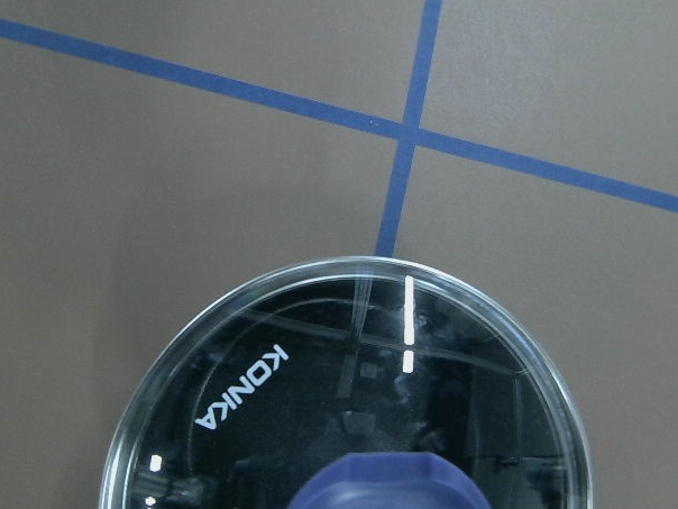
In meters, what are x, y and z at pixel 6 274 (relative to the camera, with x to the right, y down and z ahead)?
(-0.168, 0.010, 0.263)

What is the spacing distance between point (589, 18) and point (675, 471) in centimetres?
26.6

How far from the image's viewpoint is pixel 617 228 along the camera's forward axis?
0.300 meters

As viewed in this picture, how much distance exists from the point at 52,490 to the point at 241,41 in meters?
0.252

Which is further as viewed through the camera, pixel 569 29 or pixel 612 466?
pixel 569 29

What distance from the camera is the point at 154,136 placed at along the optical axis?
27.7cm

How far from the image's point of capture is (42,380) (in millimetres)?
260

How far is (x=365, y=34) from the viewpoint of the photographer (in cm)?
29.5

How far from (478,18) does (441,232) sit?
129 millimetres

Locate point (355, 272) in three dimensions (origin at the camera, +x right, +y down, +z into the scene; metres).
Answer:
(0.007, 0.008, 0.219)

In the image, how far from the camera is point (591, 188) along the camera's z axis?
0.984 feet

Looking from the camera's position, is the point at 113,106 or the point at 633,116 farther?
the point at 633,116

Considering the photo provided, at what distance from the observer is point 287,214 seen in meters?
0.280

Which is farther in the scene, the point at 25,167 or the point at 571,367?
the point at 571,367

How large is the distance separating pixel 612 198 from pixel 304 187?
0.178 m

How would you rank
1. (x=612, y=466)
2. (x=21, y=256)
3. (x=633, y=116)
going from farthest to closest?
(x=633, y=116), (x=612, y=466), (x=21, y=256)

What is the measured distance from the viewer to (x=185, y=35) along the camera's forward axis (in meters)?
0.283

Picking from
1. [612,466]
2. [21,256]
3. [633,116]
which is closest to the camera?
[21,256]

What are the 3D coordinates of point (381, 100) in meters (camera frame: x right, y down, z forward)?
(0.024, -0.086, 0.292)

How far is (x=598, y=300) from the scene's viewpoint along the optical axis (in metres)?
0.295

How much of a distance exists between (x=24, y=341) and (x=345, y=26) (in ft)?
0.782

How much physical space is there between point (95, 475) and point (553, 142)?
0.304m

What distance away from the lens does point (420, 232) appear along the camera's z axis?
0.941 ft
